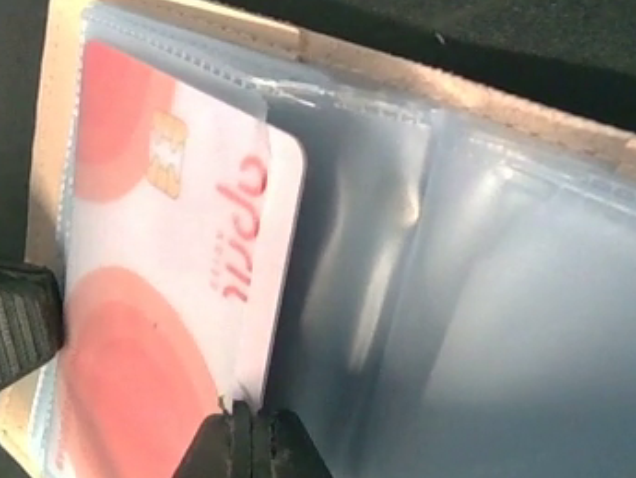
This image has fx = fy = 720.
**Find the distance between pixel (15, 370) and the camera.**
~5.0 inches

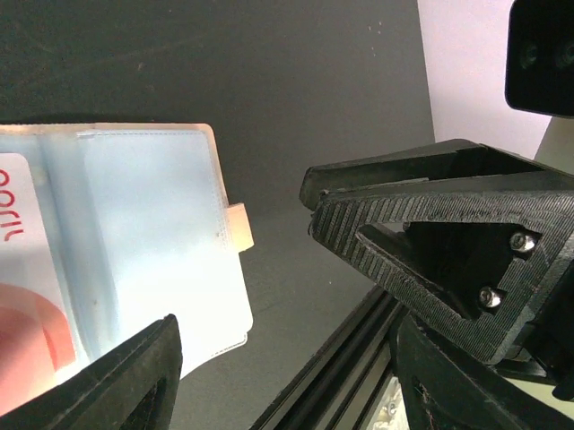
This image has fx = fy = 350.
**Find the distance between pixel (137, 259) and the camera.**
~5.2 inches

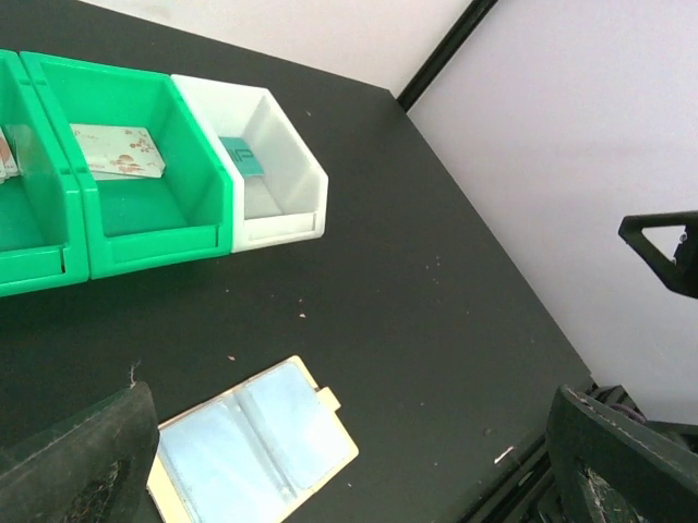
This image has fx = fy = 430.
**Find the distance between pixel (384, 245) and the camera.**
~23.1 inches

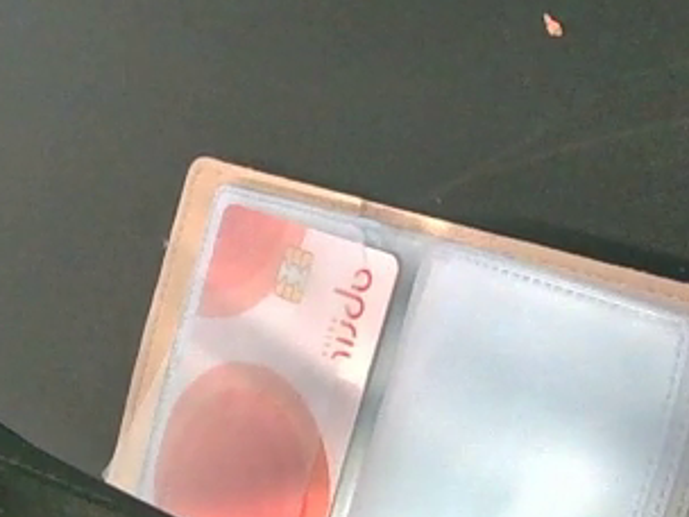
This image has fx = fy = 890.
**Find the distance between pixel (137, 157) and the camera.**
~10.1 inches

